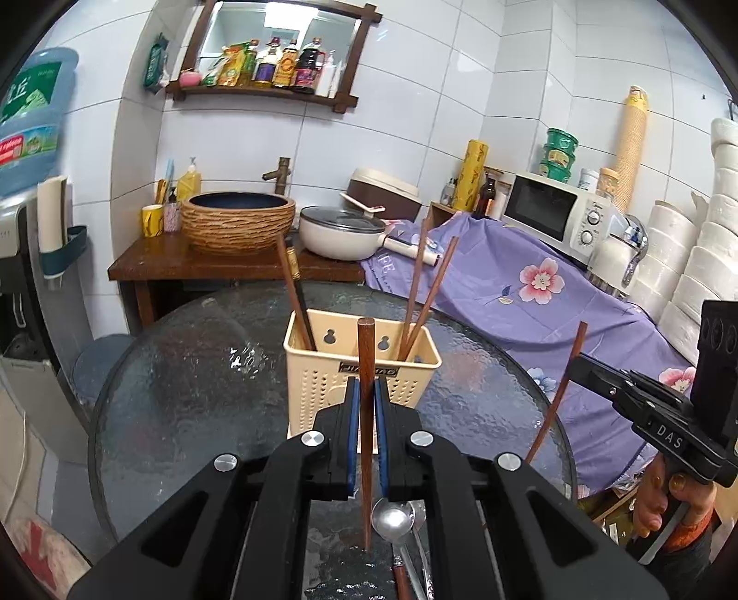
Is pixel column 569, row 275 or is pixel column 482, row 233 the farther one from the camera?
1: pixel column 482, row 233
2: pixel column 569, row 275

1

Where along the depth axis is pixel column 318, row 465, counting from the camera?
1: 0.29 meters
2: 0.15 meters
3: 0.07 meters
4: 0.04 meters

3

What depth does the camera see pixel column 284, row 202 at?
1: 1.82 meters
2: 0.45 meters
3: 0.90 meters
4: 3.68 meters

3

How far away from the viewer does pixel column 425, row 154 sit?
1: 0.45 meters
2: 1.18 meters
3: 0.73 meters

2

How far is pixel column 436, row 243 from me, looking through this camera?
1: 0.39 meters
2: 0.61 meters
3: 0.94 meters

3

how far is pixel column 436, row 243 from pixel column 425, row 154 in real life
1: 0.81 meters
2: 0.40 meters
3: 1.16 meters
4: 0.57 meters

4

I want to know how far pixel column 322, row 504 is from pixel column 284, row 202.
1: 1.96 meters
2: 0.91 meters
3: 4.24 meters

2

